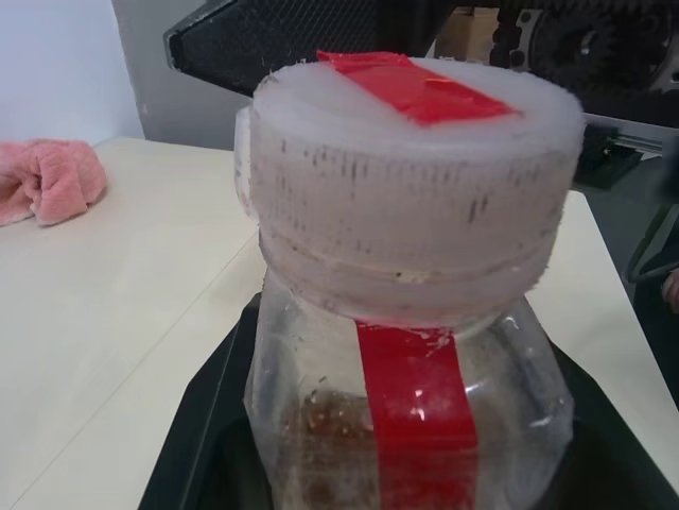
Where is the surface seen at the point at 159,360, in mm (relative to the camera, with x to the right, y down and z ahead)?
(-150, 85, 334)

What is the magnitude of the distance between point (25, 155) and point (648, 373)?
701mm

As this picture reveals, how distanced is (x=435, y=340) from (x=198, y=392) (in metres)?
0.037

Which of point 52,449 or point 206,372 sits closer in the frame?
point 206,372

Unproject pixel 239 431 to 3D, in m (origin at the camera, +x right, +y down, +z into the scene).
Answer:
(-0.016, 0.026, 0.060)

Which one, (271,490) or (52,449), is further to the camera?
(52,449)

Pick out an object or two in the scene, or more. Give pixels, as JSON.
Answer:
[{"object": "red label strip", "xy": [416, 414]}]

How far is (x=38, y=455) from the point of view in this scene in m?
0.268

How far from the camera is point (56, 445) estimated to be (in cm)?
27.3

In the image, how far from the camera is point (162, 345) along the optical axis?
0.347 m

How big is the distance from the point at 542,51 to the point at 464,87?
2.29 inches

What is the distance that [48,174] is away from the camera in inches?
20.06

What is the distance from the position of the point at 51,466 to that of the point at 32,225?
0.361 meters

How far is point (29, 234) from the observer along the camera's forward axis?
49.3cm

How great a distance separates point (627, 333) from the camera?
1.200ft

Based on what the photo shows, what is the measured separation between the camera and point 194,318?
0.375 metres

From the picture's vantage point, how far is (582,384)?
0.066 m
